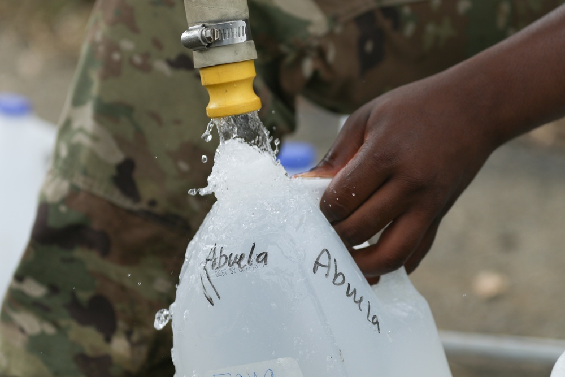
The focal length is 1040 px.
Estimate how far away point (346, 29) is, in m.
1.084
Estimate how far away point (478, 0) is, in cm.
112.6
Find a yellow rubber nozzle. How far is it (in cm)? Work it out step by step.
Location: (230, 89)
Edges: (220, 64), (240, 113)
Apparent size = √((240 - 220)² + (113 - 64)²) = 53 px
True size ≈ 3.8 cm
Distance = focal length × true size / apparent size = 1040 × 3.8 / 53 = 74.6 cm
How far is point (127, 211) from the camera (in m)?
1.053
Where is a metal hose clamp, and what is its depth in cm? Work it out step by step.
Location: (216, 35)
Edges: (181, 40), (250, 30)
Apparent size = √((250 - 181)² + (40 - 30)²) = 70 px
True size ≈ 5.0 cm
Distance = focal length × true size / apparent size = 1040 × 5.0 / 70 = 74.3 cm
